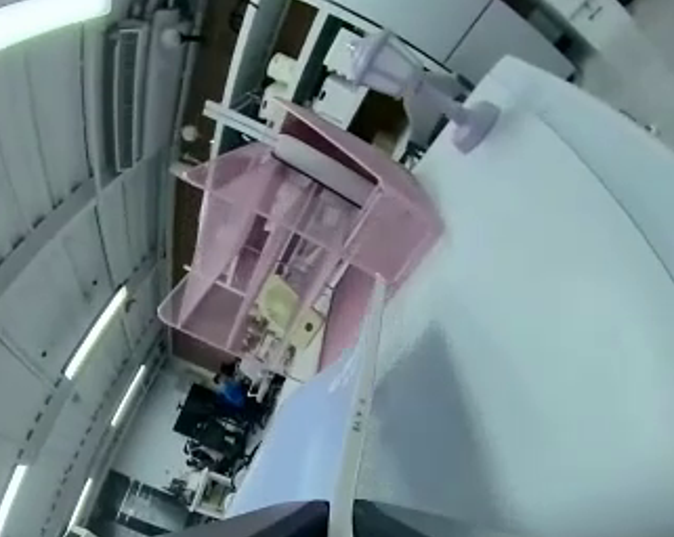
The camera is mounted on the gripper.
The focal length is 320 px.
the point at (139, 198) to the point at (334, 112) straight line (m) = 2.73
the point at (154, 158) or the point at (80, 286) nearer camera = point at (80, 286)
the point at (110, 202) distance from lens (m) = 2.99
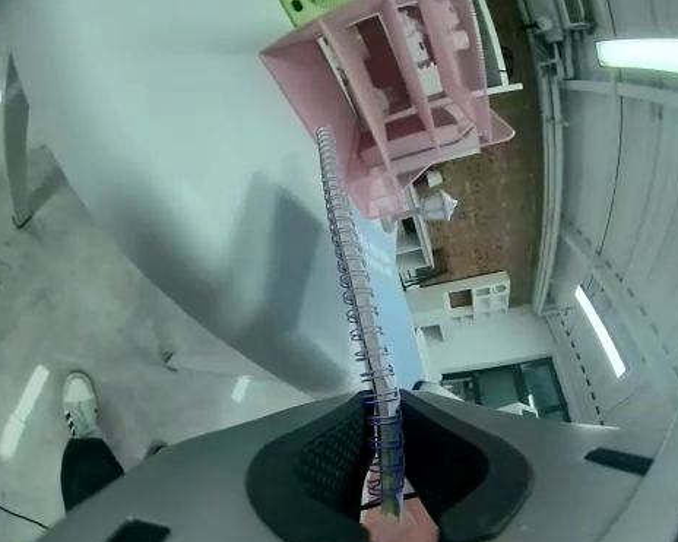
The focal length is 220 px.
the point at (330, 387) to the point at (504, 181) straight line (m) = 3.26
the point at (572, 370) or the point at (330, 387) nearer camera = point at (330, 387)
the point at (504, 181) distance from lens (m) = 2.28
